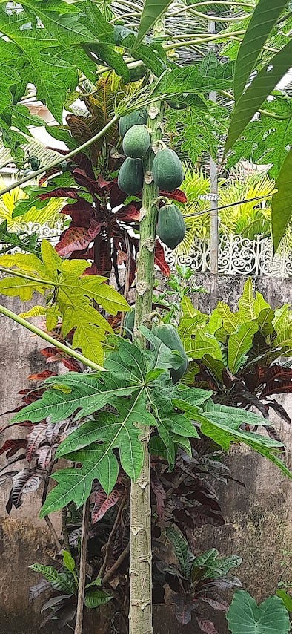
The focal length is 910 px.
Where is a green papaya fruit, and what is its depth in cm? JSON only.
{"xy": [170, 226], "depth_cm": 320.5}
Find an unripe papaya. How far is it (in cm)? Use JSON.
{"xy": [172, 344], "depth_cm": 322.1}
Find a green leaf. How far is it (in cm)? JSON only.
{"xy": [195, 78], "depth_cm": 301.0}
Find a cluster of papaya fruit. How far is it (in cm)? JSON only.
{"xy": [159, 174], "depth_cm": 312.3}
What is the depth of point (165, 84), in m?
3.010
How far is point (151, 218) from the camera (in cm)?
321.6
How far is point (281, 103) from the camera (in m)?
3.431
